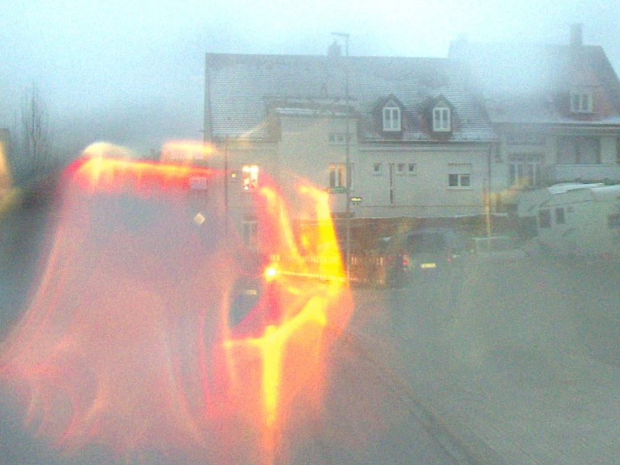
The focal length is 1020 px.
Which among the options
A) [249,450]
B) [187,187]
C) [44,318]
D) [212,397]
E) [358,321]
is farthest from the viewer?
[187,187]

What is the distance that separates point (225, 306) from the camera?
23.2 m

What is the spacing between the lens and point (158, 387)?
430 inches

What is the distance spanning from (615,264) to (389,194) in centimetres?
2456

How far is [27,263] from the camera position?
105 ft

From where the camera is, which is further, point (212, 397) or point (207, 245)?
point (207, 245)

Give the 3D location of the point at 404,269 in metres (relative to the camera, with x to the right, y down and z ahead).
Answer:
(3.13, 1.17, 33.77)

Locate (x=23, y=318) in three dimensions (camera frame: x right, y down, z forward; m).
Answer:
(-8.88, 2.54, 31.94)

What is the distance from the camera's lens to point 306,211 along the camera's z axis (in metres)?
55.5

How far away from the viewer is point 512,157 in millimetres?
59679

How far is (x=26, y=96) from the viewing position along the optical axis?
39.2 meters

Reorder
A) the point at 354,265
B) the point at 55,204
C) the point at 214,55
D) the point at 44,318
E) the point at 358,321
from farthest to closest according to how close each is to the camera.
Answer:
the point at 214,55 → the point at 55,204 → the point at 354,265 → the point at 44,318 → the point at 358,321

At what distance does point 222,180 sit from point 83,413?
46249 mm

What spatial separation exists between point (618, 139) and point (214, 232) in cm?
2556

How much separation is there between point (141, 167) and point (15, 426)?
185ft

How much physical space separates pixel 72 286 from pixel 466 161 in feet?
99.8

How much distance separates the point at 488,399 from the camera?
985cm

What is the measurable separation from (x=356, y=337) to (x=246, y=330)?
648 centimetres

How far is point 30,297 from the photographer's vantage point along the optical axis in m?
32.0

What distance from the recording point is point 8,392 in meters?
11.2

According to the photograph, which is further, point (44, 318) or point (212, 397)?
point (44, 318)

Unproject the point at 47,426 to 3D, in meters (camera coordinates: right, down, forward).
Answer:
(-2.28, 1.60, 8.94)

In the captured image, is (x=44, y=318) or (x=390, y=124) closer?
(x=44, y=318)
